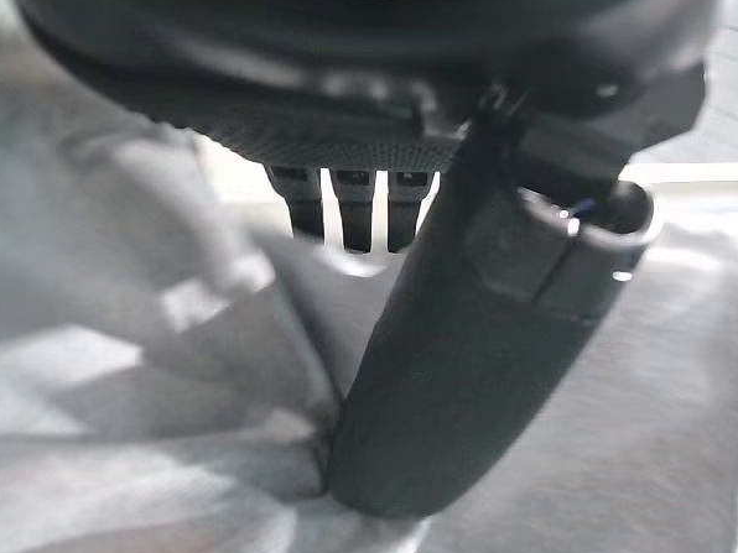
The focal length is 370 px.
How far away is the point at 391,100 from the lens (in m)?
0.056

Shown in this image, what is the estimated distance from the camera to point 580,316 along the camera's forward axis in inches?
2.35

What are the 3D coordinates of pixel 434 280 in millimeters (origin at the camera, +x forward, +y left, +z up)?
(64, -11, -1)

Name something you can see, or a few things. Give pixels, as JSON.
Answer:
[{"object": "crumpled grey cloth", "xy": [136, 394]}]

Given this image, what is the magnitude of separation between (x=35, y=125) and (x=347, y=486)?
150mm

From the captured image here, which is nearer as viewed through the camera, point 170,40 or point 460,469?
point 170,40

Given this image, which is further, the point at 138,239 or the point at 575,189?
the point at 138,239

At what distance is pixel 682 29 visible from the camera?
0.142ft

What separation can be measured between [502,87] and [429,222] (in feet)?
0.074

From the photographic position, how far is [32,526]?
0.077m

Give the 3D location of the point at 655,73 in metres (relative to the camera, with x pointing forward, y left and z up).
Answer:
(0.048, -0.037, 0.026)

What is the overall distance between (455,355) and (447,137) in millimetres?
37

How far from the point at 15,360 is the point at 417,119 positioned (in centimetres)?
11.2

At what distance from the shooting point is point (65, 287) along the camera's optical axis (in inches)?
4.15

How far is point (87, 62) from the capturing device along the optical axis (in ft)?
0.185

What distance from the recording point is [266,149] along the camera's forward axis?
0.249 ft

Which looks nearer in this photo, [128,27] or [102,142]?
[128,27]

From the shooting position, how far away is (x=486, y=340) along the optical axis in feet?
0.211
